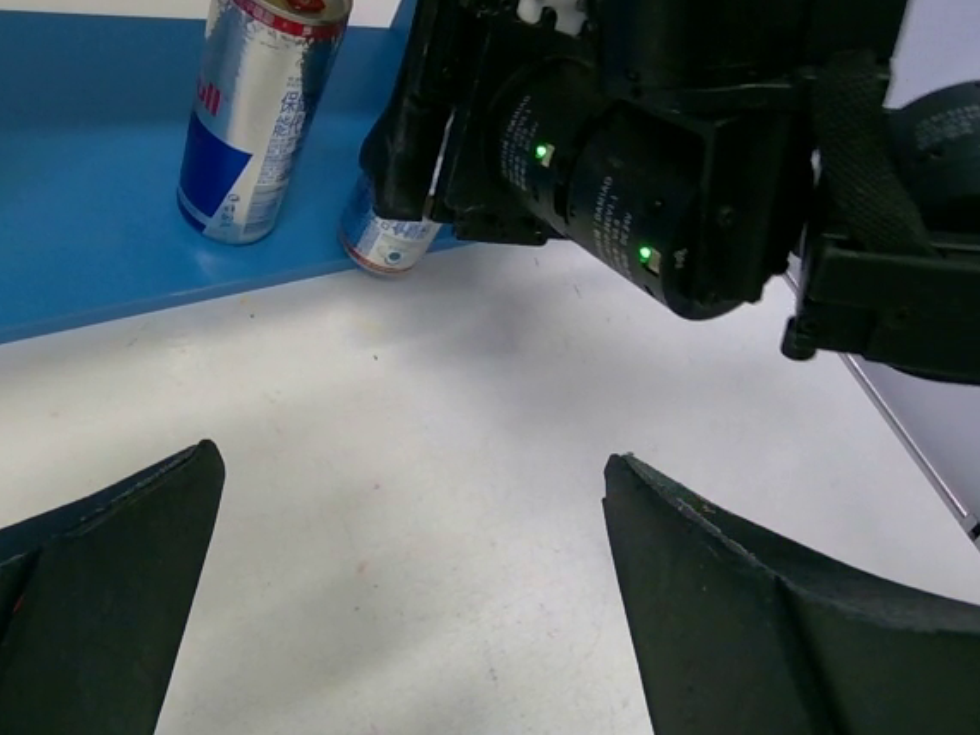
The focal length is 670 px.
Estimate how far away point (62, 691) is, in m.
0.088
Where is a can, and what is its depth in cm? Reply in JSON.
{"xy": [277, 21], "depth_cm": 24.4}
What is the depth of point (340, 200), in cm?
40.2
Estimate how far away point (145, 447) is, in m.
0.290
